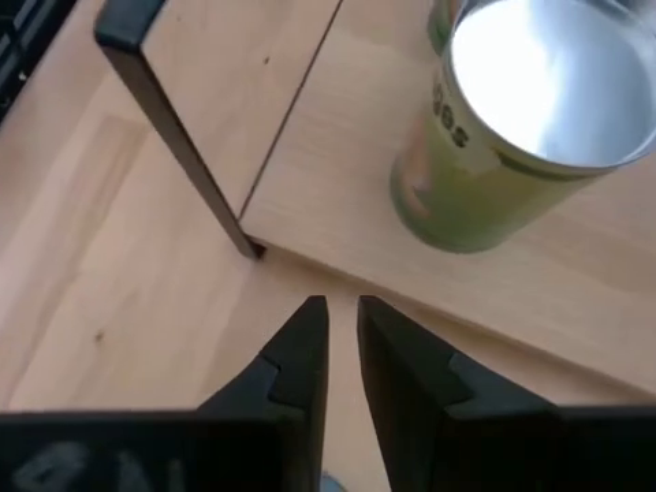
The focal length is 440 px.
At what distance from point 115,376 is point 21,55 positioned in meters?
0.226

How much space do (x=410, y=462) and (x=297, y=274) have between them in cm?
18.7

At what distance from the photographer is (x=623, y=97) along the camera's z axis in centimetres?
12.7

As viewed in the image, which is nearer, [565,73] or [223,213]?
[565,73]

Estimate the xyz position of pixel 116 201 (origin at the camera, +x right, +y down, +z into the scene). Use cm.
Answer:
(-13.0, -2.7, 26.4)

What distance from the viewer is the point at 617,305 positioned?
212mm

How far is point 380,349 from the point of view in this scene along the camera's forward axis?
8.6 centimetres

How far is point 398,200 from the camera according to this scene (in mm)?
210

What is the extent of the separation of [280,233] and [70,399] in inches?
5.90

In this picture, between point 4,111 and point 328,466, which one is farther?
point 4,111

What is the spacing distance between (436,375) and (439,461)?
0.039 ft

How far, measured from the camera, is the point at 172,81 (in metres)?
0.286

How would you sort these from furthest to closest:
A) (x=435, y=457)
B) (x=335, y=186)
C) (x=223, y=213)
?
(x=335, y=186) > (x=223, y=213) > (x=435, y=457)

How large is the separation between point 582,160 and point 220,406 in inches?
4.49

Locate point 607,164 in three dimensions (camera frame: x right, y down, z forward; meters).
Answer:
(0.075, -0.022, 0.121)

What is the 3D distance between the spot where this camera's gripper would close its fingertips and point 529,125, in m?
0.073

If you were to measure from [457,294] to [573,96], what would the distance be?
10.7cm

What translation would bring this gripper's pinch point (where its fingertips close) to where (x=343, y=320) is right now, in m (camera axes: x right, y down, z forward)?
(0.004, 0.023, 0.140)

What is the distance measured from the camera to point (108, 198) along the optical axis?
264 mm

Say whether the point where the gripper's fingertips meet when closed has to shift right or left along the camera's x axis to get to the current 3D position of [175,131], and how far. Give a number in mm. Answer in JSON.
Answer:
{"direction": "left", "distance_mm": 44}

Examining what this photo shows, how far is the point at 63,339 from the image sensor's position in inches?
9.51

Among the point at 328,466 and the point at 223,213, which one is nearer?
the point at 223,213

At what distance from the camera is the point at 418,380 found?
2.64 inches

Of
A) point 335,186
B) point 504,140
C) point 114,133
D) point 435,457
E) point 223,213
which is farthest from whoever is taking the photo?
point 114,133

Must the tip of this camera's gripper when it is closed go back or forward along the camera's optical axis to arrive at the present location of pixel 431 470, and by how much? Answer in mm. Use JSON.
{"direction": "back", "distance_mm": 45}

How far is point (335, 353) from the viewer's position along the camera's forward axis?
0.802 feet

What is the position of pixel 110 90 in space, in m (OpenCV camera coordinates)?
(-0.144, -0.103, 0.284)
